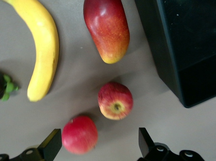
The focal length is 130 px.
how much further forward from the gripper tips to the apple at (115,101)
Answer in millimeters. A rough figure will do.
~77 millimeters.
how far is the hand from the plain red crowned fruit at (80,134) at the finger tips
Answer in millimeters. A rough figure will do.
~121 millimeters.
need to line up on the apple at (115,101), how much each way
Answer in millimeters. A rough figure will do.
22 millimeters to the right, 21 millimeters up.
